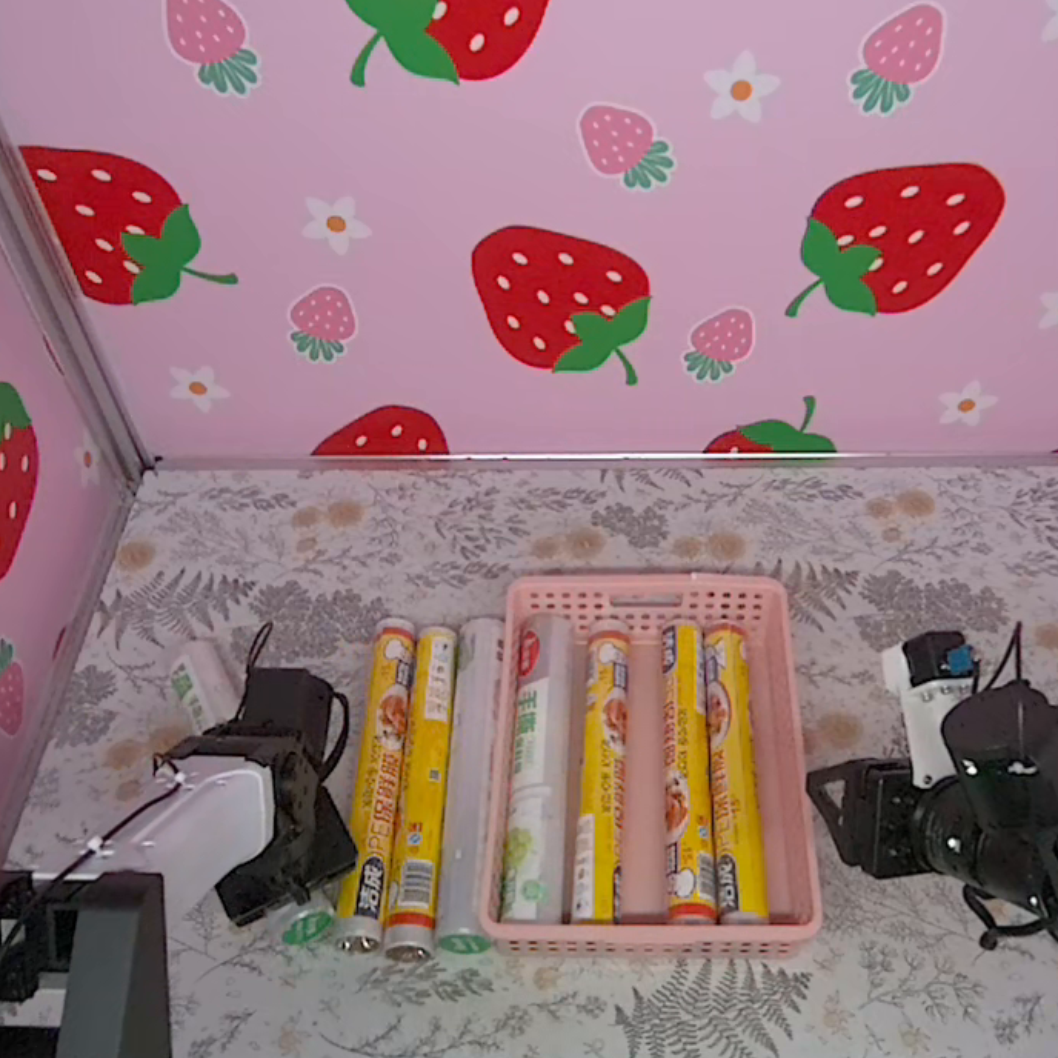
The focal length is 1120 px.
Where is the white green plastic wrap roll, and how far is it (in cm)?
(545, 718), 98.1 cm
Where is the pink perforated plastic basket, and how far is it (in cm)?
(768, 603), 103.1 cm
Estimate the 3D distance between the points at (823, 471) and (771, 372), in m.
0.129
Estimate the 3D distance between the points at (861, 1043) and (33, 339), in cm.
98.1
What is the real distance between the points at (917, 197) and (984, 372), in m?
0.234
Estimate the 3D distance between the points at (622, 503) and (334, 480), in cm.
31.6
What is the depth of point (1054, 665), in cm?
107.7
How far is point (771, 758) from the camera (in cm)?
99.2
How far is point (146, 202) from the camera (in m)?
1.026
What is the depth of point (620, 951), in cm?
87.2
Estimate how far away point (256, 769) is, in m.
0.659
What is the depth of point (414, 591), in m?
1.127
